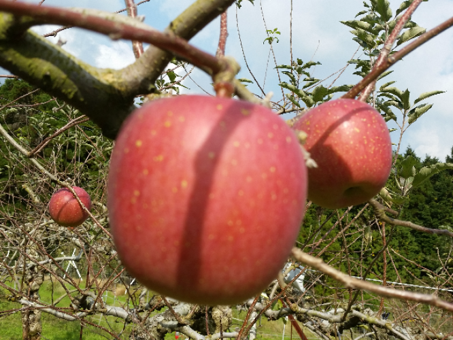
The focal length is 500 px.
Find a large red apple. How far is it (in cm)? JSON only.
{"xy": [206, 198], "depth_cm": 20.9}
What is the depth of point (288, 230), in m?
0.220
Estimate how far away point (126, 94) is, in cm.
24.0
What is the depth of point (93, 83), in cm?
23.7
